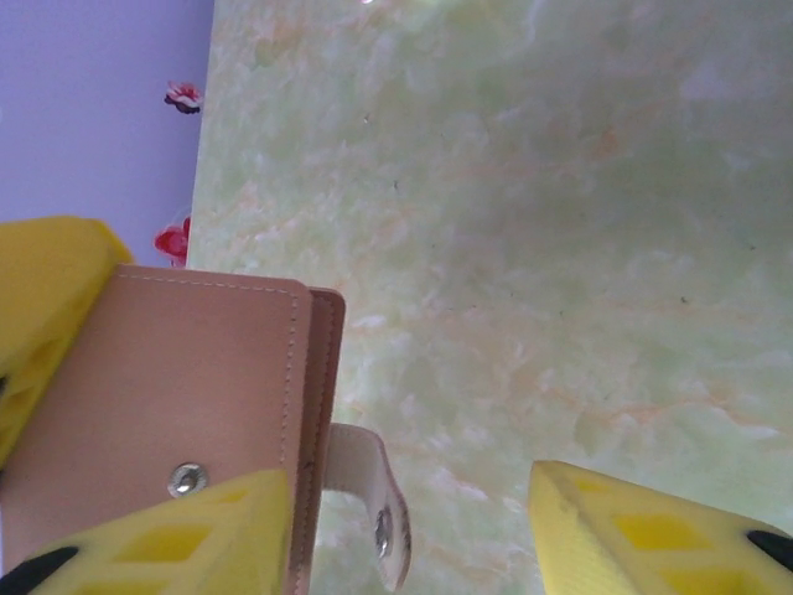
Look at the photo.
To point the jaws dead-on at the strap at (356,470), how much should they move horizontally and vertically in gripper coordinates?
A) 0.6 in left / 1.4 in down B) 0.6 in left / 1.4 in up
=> A
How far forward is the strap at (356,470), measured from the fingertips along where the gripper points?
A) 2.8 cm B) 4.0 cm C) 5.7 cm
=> B
